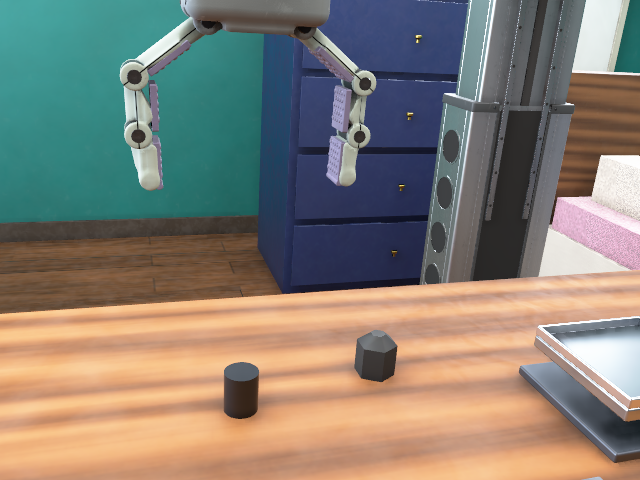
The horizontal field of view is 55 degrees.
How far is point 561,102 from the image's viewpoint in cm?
106.7

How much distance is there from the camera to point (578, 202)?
72.75 inches

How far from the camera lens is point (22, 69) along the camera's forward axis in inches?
101.39

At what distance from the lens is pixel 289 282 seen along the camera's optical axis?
2.45 metres

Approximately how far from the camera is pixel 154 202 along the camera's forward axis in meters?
2.93

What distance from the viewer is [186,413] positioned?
0.42m

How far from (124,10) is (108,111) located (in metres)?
0.44

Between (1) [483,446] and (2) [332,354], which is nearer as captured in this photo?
(1) [483,446]

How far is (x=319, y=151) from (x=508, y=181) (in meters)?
1.27

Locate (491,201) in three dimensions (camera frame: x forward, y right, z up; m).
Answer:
(1.087, 0.304, 0.068)

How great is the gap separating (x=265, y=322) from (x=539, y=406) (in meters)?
0.24

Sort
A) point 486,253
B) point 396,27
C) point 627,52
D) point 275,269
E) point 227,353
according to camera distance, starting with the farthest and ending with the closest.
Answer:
point 627,52
point 275,269
point 396,27
point 486,253
point 227,353

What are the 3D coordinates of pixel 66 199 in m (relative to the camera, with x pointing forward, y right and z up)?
(2.810, -1.163, 0.186)

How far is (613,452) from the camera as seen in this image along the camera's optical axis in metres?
0.40

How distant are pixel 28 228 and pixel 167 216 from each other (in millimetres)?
619

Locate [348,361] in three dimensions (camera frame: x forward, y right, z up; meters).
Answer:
(0.497, 0.023, -0.099)

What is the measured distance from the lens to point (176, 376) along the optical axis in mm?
462

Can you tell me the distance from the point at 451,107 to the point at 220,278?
1663mm

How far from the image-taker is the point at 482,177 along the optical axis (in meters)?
1.07

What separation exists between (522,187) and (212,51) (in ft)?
6.62

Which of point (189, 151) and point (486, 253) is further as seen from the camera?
point (189, 151)

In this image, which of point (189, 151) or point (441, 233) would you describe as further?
point (189, 151)

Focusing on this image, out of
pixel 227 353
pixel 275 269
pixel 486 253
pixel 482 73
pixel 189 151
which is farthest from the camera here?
pixel 189 151
